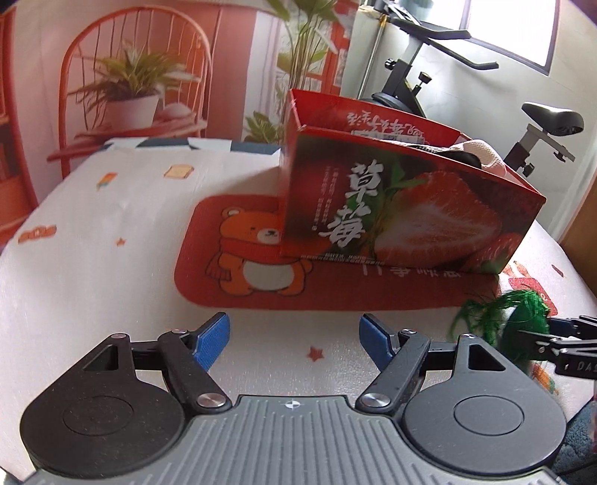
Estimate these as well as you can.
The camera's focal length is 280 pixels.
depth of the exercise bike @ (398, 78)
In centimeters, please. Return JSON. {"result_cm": 94.5}
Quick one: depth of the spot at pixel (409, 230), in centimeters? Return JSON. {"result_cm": 25.8}
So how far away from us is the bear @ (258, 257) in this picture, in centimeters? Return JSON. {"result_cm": 27.4}
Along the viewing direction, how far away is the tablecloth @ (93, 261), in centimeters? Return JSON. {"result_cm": 22.9}
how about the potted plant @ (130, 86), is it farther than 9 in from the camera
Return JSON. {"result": true}
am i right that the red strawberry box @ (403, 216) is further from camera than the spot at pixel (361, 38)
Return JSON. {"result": false}
